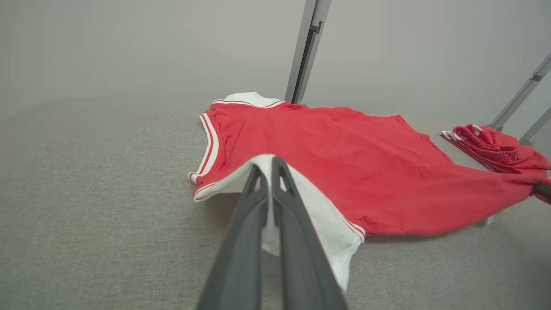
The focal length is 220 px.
Figure out whether point (349, 117) or point (420, 252) is nearer the camera.

Point (420, 252).

what depth is point (301, 124) at
Use millimeters.

390 mm.

Looking at this photo, is point (485, 197) farther from the camera than point (144, 49)? (Y/N)

N.

